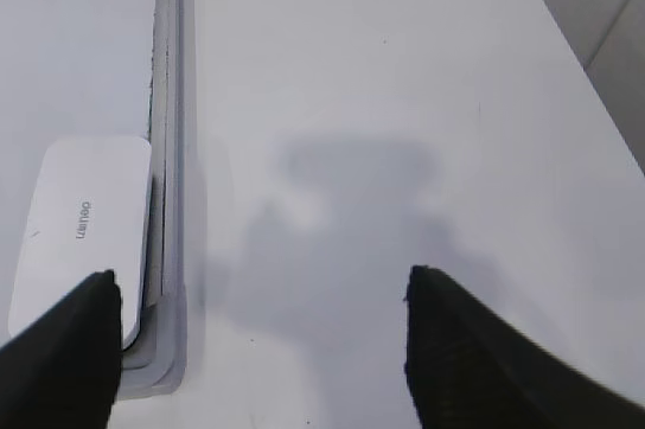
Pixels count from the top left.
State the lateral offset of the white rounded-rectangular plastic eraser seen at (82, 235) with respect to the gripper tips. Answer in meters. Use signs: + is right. -0.09
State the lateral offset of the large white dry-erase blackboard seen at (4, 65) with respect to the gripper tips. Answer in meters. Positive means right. -0.18
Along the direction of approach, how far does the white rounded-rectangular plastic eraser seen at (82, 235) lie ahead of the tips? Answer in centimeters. 16
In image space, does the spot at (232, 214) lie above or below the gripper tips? above
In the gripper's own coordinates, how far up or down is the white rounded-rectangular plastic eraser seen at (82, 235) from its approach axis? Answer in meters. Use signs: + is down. 0.07
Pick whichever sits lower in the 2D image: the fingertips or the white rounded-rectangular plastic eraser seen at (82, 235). the fingertips
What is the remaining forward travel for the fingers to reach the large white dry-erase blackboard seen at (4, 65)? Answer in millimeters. 322
